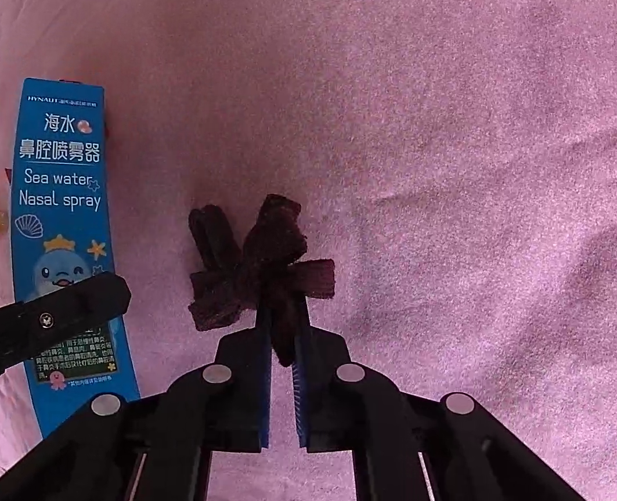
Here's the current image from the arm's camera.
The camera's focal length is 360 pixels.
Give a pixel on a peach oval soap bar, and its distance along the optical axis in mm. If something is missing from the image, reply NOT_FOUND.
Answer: NOT_FOUND
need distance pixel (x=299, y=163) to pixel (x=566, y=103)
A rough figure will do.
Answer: 125 millimetres.
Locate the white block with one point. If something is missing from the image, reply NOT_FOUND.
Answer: NOT_FOUND
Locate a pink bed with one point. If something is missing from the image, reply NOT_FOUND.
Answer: (x=482, y=87)
